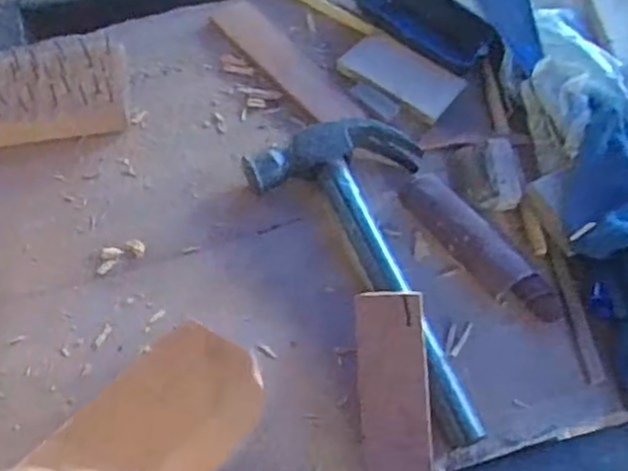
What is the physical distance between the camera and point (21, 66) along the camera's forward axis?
0.529 metres

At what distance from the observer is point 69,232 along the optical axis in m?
0.493

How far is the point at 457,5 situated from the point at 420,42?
4.6 centimetres

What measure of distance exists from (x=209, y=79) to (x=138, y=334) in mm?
218

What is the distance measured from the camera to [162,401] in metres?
0.376

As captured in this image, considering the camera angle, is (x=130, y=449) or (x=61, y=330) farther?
(x=61, y=330)

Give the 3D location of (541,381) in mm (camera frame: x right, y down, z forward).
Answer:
(142, 91, 452)

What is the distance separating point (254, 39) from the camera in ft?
1.916

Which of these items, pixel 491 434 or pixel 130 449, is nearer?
pixel 130 449

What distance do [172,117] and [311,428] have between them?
260mm

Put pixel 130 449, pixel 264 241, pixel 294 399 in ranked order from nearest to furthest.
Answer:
pixel 130 449 < pixel 294 399 < pixel 264 241

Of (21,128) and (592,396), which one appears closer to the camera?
(592,396)

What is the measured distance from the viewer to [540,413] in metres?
0.443

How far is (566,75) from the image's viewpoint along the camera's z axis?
527mm

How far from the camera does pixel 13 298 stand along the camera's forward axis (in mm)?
469

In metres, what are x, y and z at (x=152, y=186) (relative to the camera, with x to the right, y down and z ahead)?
(-0.117, -0.035, 0.514)

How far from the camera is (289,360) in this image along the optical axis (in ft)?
1.488

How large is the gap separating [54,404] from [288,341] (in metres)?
0.148

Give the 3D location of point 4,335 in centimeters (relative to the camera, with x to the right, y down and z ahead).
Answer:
(-19.8, 6.4, 45.3)

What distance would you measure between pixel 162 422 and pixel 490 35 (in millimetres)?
393

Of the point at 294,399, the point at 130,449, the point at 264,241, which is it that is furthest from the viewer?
the point at 264,241

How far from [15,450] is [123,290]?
4.59 inches

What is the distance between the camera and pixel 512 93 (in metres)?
0.551
